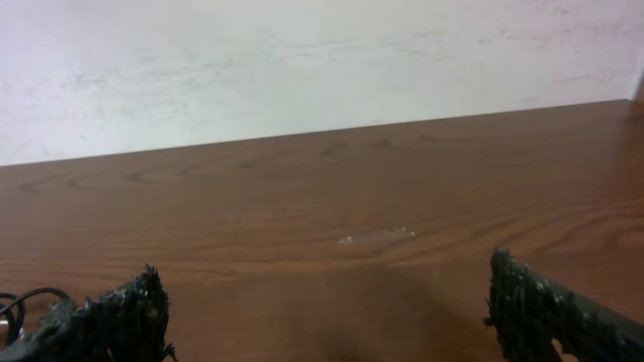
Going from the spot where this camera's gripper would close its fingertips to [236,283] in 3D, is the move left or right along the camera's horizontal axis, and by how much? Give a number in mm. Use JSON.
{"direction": "left", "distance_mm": 80}

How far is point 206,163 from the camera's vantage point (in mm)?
553

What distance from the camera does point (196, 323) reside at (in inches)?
11.24

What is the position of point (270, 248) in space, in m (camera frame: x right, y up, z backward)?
(-0.053, -0.075, -0.356)

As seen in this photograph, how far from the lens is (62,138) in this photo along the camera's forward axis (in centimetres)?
61.5

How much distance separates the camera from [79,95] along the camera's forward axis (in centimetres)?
57.3

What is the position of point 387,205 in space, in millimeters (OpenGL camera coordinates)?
(84, -32, -397)

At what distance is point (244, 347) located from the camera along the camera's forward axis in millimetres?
261

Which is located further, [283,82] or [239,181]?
[283,82]

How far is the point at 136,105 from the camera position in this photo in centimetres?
58.4

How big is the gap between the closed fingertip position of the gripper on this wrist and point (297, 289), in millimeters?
222

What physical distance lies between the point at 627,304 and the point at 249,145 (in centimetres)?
52.9

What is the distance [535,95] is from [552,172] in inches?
9.38

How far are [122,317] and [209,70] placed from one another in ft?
1.785

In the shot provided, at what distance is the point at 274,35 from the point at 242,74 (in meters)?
0.086

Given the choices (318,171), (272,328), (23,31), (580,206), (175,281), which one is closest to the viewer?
(272,328)

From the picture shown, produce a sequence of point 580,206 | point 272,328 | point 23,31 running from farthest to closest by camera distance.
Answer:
point 23,31 > point 580,206 > point 272,328

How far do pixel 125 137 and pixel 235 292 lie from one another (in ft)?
1.510

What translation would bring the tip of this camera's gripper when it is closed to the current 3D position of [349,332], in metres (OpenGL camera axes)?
(0.025, -0.088, -0.166)

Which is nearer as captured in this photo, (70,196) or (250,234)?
(250,234)

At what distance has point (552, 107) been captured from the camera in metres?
0.593

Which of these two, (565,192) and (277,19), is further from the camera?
(277,19)

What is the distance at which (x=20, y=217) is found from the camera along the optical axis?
47.4cm

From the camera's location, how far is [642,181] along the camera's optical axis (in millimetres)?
382

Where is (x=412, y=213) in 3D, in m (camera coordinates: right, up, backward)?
(0.108, -0.040, -0.379)

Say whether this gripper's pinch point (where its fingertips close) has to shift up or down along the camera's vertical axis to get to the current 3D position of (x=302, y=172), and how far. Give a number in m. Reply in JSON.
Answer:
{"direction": "up", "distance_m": 0.046}

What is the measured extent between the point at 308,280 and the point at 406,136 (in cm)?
33.8
